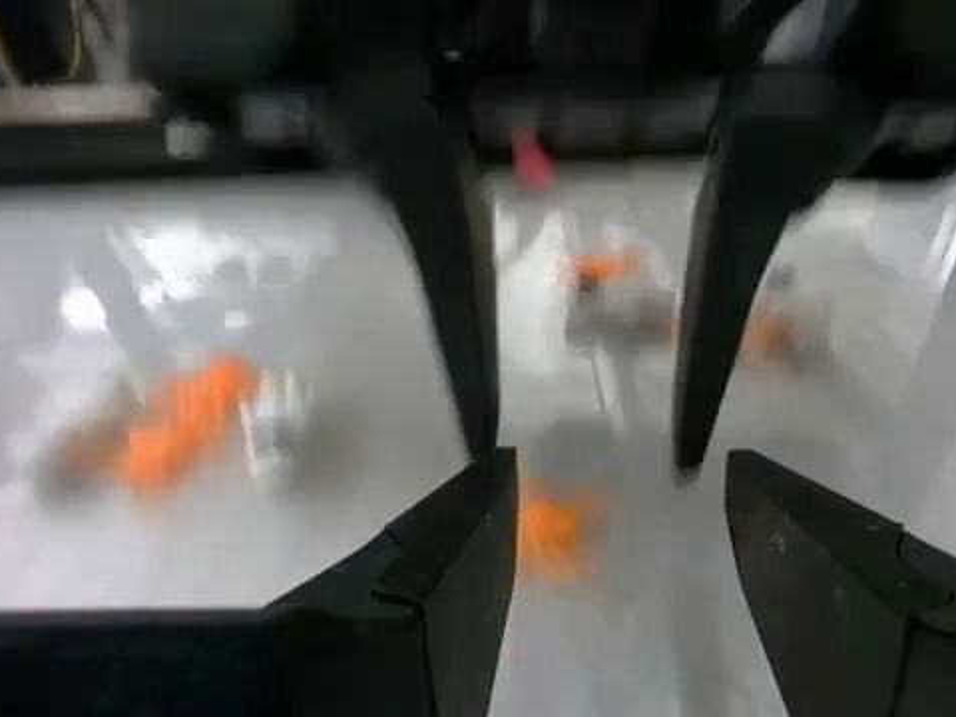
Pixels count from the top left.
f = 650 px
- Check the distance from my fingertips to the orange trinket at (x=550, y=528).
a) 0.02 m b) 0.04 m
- b
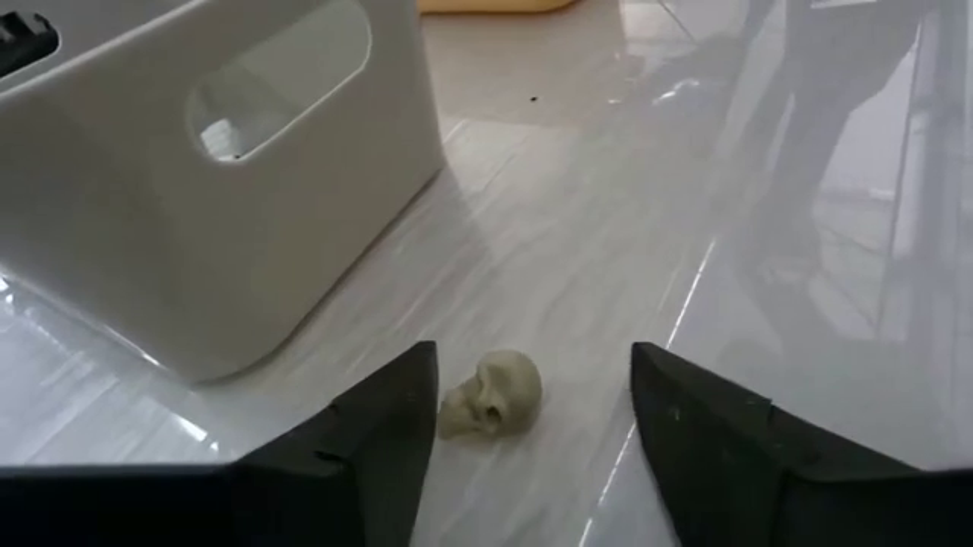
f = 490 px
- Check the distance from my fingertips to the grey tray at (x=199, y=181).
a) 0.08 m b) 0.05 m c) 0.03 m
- a
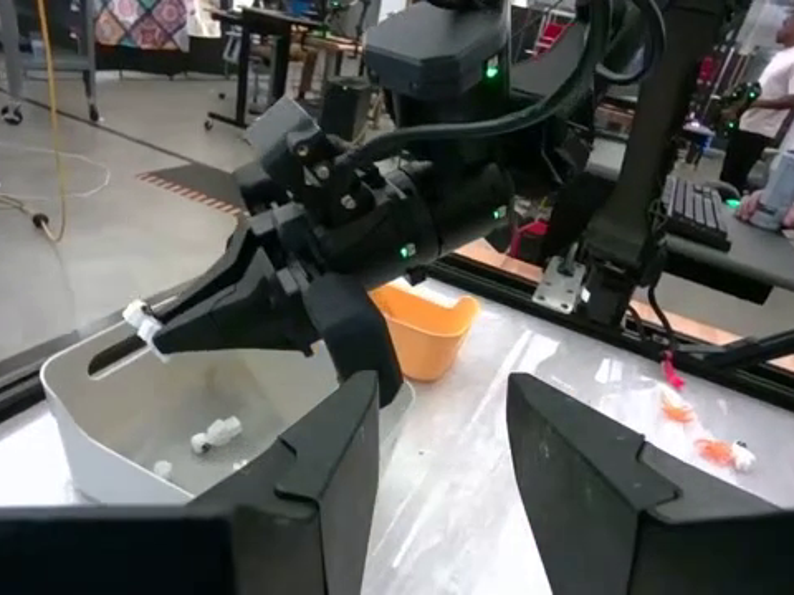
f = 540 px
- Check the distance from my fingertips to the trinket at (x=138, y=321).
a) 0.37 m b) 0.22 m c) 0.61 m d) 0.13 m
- b
